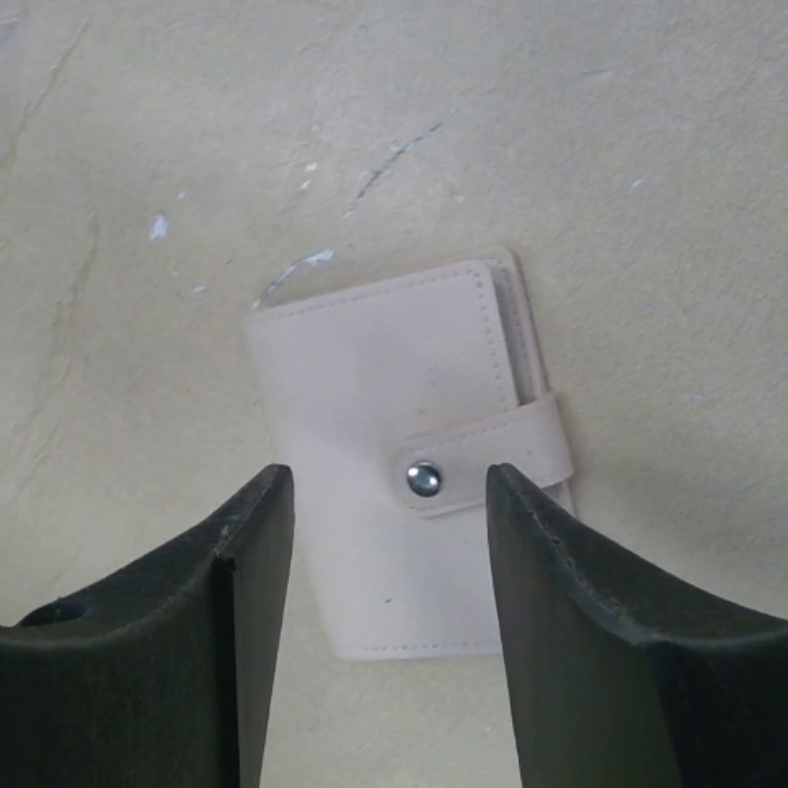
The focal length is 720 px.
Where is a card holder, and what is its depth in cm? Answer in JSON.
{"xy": [409, 401], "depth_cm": 20.1}
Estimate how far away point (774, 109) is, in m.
0.165
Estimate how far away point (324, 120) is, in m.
0.197
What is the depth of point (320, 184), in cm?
20.1
